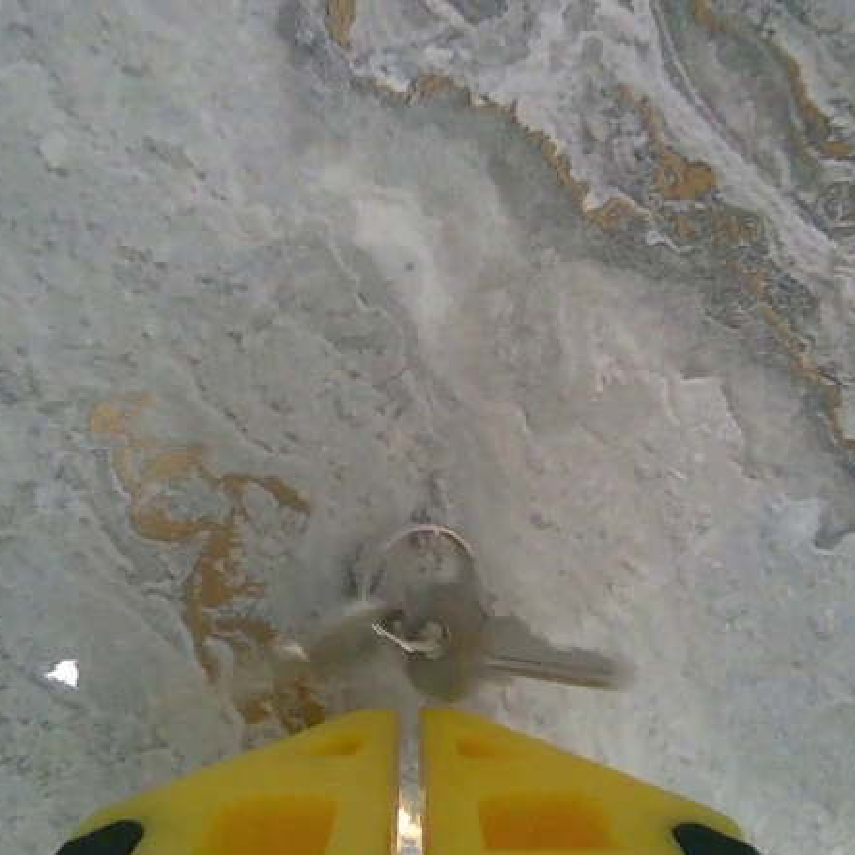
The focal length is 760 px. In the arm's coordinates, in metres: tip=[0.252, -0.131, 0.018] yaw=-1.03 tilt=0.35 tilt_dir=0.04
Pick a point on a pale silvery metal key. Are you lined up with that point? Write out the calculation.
Pale silvery metal key: at (445, 638)
Spot straight below the gripper: (399, 725)
Error right in the picture ≈ 0.006 m
Error up in the picture ≈ 0.013 m
Picture right, in the arm's axes = (cos(yaw), sin(yaw)) = (cos(-1.03), sin(-1.03)) = (0.515, -0.857)
Picture up, in the arm's axes = (-sin(yaw), cos(yaw)) = (0.857, 0.515)
Move = error right * picture right + error up * picture up = 0.006 * (0.515, -0.857) + 0.013 * (0.857, 0.515) = (0.014, 0.002) m
Target = tip + move = (0.252, -0.131) + (0.014, 0.002) = (0.266, -0.129) m
Distance to move = sqrt(0.014^2 + 0.002^2) = 0.014 m
Lined up (within 0.02 m)? 0.014 < 0.02, so yes
